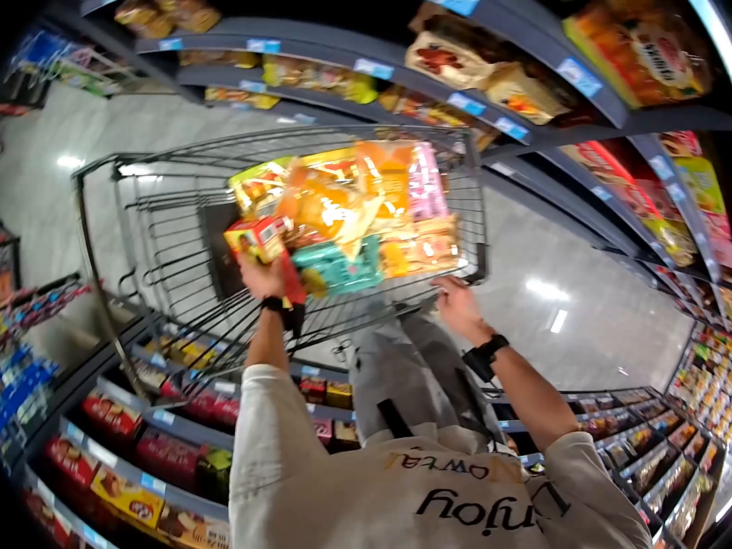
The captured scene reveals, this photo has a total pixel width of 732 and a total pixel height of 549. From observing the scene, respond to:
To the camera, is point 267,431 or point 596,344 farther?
point 596,344

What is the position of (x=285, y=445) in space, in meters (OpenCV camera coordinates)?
(-0.095, 0.194, 0.269)

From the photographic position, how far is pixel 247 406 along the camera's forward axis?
306 millimetres

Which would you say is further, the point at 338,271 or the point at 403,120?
the point at 403,120

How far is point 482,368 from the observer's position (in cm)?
43.9

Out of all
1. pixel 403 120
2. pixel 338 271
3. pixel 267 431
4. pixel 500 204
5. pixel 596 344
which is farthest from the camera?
pixel 596 344

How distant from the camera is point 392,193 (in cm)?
57.1

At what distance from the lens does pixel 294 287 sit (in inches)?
26.64

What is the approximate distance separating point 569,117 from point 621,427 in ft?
6.98

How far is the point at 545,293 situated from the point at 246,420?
1827mm

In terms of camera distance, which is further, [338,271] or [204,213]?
[338,271]

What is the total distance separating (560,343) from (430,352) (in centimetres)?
160.1

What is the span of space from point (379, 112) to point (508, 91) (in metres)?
0.44

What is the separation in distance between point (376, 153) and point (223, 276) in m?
0.45

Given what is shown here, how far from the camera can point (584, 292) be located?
5.357 feet

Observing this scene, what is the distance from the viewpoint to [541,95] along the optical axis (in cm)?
40.7

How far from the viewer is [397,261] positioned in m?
0.69

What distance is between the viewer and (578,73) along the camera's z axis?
24.9cm

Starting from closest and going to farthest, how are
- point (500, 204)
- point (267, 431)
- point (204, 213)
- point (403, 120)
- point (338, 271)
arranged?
point (267, 431) → point (204, 213) → point (338, 271) → point (403, 120) → point (500, 204)

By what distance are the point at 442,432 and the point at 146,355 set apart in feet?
3.86

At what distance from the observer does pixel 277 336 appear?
1.502ft

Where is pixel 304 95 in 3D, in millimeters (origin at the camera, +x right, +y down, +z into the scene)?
(-207, -573, 756)

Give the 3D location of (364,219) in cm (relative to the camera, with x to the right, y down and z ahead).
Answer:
(-0.3, -11.2, 56.9)
